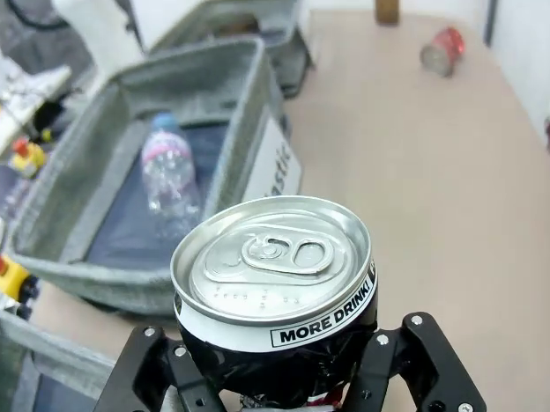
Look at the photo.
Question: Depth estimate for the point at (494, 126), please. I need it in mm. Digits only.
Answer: 350

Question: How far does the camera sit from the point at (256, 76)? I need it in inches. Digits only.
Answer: 11.1

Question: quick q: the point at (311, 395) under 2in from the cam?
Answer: no

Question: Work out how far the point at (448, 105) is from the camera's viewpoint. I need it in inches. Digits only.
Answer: 15.2

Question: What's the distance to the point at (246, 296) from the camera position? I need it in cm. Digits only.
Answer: 9.2

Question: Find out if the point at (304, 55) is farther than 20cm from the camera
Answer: yes

